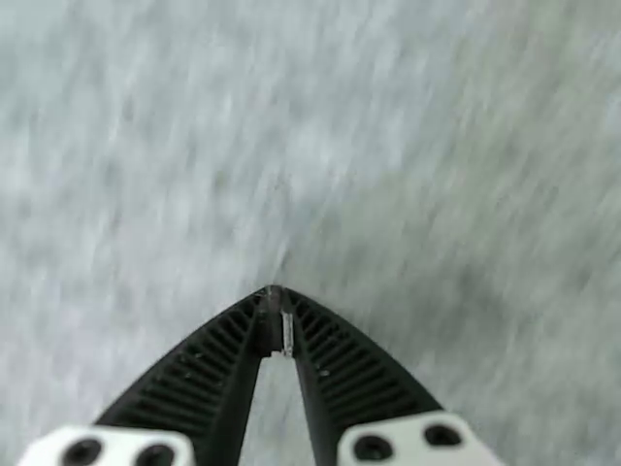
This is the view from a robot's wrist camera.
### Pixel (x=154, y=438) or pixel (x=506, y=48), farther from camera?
pixel (x=506, y=48)

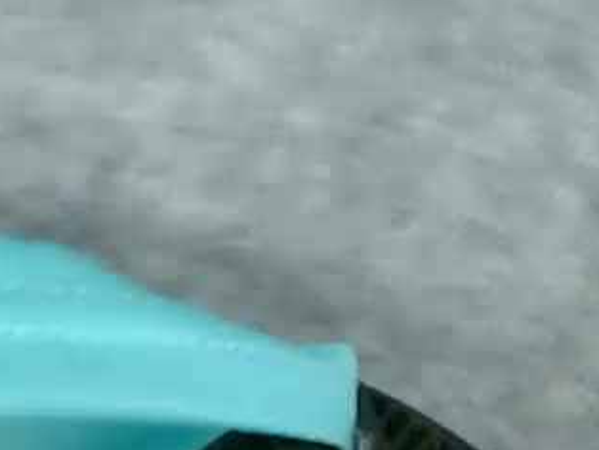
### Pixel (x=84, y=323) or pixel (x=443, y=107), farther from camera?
pixel (x=443, y=107)

